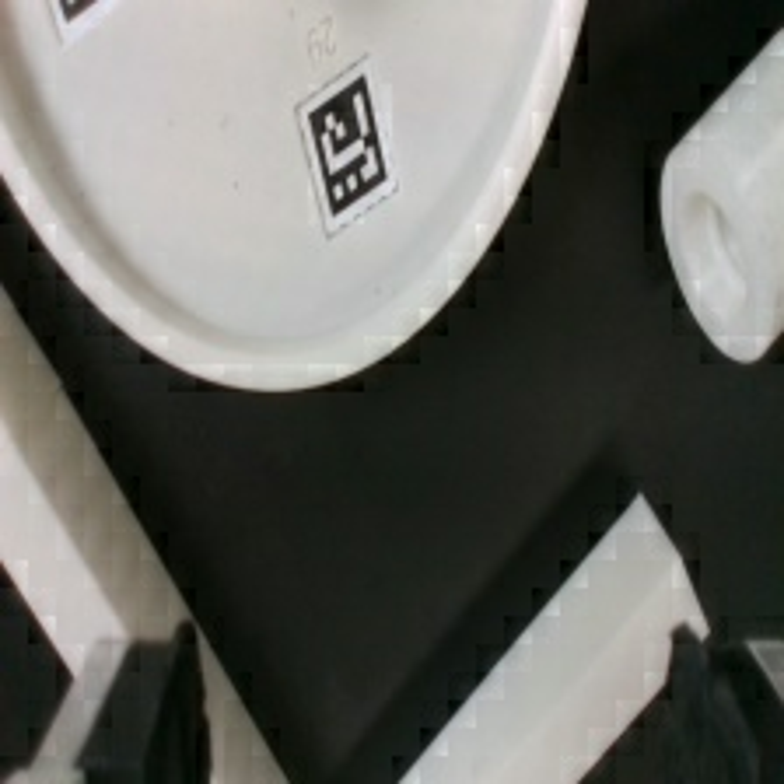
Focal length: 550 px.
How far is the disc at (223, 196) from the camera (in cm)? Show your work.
Actual span ≈ 15.4 cm
Endpoints: (15, 196), (516, 196)
Span in pixels = 516 - 15 = 501 px
Distance from the camera = focal length · actual span / span in pixels = 550 · 15.4 / 501 = 16.9 cm
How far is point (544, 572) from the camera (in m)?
0.212
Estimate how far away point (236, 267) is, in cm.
18.7
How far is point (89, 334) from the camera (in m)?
0.192
